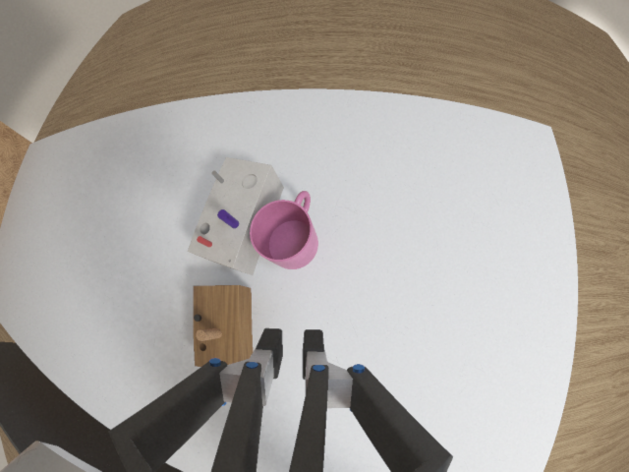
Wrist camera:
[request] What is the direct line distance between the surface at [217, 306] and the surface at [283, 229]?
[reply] approximately 0.16 m
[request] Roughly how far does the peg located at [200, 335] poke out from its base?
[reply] approximately 0.05 m
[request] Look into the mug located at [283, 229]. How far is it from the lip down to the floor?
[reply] approximately 0.08 m
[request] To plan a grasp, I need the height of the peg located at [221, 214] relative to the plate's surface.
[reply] approximately 0.04 m
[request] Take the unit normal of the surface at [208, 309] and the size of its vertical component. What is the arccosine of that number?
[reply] approximately 0 deg
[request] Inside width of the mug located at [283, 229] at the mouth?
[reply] approximately 0.08 m
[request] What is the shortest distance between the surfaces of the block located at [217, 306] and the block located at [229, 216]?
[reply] approximately 0.02 m
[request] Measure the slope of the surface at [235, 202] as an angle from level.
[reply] approximately 0 deg
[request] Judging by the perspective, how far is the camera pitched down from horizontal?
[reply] approximately 73 deg
